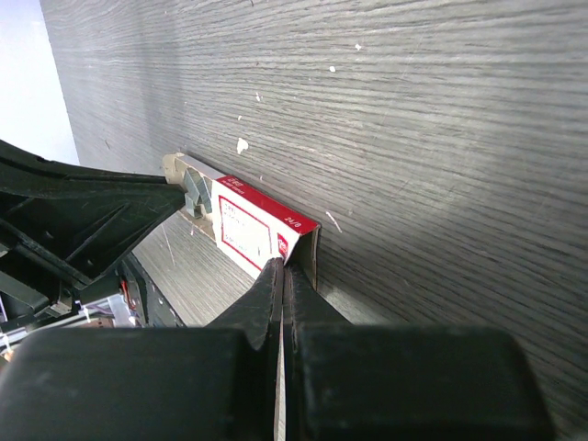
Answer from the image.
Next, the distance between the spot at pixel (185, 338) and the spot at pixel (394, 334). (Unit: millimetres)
20 millimetres
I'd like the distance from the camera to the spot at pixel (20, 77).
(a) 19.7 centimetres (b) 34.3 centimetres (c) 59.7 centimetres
(c) 59.7 centimetres
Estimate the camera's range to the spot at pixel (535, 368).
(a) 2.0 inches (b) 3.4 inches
(b) 3.4 inches
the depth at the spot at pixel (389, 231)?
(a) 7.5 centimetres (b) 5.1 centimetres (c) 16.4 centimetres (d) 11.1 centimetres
(d) 11.1 centimetres
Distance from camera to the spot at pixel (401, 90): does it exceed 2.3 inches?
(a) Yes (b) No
(a) Yes
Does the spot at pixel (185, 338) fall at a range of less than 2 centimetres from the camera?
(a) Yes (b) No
(b) No
